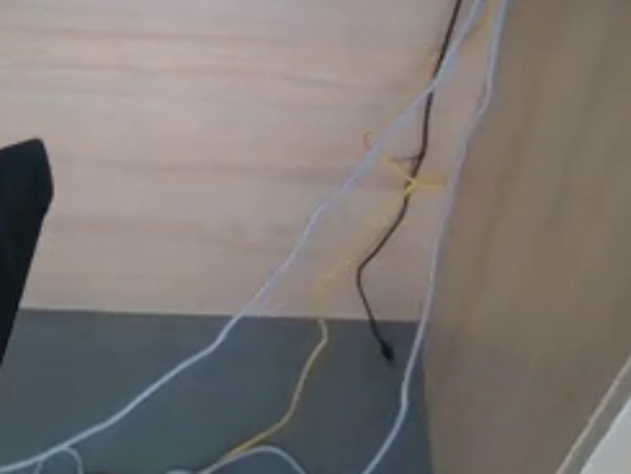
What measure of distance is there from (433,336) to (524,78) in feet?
1.614

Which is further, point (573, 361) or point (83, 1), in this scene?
point (83, 1)

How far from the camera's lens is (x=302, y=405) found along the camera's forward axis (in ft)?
4.184

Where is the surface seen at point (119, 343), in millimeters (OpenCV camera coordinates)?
(-298, 162, 1321)

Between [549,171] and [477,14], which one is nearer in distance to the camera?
[549,171]

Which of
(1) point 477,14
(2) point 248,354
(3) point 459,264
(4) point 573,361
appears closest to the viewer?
(4) point 573,361

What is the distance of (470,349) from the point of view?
1044 millimetres

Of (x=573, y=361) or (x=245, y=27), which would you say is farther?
(x=245, y=27)

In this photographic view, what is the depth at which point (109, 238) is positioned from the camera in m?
1.235

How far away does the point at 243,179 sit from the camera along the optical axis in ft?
3.767

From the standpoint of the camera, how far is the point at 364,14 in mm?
954

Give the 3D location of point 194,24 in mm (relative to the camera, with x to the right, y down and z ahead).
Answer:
(-137, -243, 968)

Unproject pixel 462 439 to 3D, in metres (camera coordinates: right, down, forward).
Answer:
(0.181, 0.247, 1.061)

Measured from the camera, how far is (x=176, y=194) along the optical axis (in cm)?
117.1

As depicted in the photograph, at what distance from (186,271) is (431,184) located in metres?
0.398

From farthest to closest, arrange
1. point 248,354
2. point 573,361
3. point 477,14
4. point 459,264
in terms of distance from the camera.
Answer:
point 248,354 > point 459,264 > point 477,14 > point 573,361

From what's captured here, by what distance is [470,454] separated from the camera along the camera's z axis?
1032 millimetres

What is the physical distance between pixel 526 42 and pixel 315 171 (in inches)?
14.61

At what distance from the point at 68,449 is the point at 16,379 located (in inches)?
5.63

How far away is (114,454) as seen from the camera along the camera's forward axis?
121.9 centimetres

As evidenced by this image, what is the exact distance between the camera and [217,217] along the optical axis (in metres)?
1.201

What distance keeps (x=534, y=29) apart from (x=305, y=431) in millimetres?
681

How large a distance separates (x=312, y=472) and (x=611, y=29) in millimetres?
781
